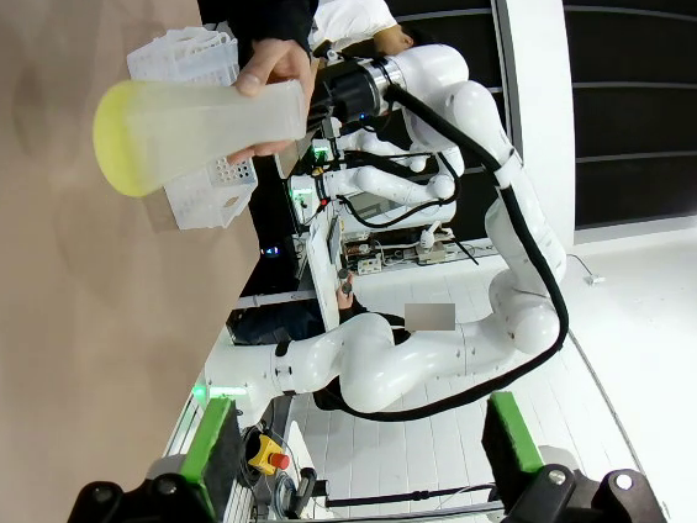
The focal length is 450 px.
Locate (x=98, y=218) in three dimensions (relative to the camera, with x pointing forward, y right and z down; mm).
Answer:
(432, -272, -48)

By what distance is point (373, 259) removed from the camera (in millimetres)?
4902

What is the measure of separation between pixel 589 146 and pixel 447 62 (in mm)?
4135

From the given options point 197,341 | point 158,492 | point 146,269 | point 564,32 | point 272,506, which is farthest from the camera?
point 564,32

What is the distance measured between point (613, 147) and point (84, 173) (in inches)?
188.85

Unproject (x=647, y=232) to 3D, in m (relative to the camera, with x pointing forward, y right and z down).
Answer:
(4.342, 3.424, -0.372)

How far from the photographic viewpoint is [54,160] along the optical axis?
1.198ft

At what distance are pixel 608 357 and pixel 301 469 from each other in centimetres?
281.7

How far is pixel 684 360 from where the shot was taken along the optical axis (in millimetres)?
2679

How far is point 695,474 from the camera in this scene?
189.2 centimetres

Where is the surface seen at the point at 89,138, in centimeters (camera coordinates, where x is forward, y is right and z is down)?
(42.5, -28.6, -13.8)

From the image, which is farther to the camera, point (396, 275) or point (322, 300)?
point (396, 275)

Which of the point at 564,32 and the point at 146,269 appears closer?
the point at 146,269

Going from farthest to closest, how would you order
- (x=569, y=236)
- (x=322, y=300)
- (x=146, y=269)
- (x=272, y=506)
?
(x=569, y=236) > (x=322, y=300) > (x=272, y=506) > (x=146, y=269)

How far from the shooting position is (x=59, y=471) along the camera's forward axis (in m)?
0.299

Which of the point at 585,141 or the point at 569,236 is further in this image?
the point at 569,236

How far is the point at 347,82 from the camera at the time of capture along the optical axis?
0.635m

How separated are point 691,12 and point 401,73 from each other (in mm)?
4945

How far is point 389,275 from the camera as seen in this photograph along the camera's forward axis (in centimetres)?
483.6

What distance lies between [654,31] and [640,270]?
2493 millimetres

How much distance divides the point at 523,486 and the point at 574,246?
5.028m

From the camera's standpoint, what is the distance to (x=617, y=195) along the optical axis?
423.4cm

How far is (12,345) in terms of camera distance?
284 mm
